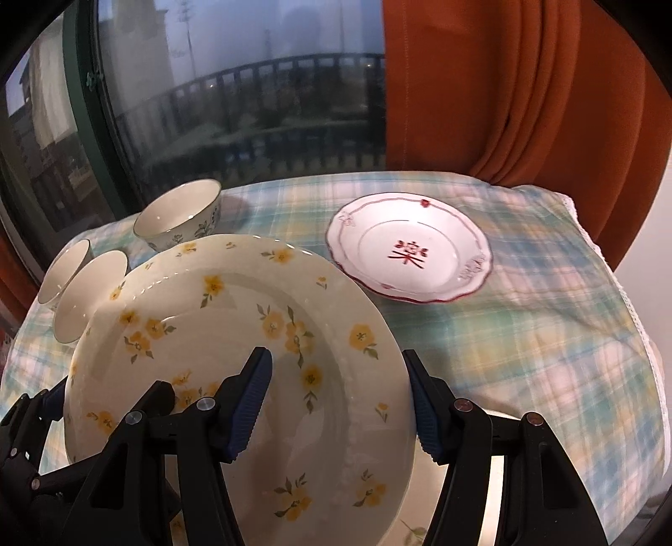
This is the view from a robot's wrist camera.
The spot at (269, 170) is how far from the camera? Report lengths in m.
0.575 m

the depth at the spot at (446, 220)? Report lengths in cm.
29.0 cm

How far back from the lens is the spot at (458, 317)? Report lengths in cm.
22.4 cm

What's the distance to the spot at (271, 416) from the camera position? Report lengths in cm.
10.9 cm

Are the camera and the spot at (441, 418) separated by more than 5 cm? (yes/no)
yes

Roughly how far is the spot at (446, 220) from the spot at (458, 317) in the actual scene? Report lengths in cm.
13.1 cm

